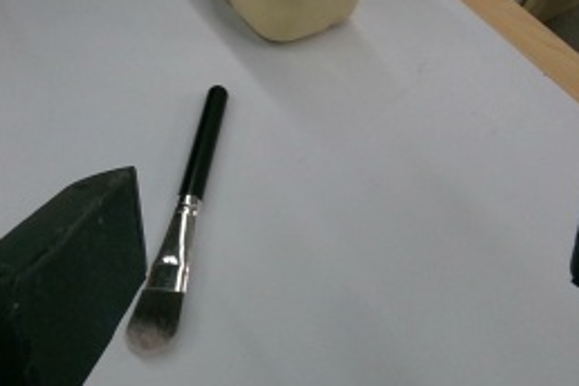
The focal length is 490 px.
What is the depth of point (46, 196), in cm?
21.7
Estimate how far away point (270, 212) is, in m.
0.242
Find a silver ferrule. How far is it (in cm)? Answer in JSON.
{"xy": [171, 263], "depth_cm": 21.1}
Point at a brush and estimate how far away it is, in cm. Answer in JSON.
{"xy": [153, 326], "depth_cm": 19.1}
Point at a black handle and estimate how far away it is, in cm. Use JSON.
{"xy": [209, 129], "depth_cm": 25.2}
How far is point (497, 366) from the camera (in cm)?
22.4
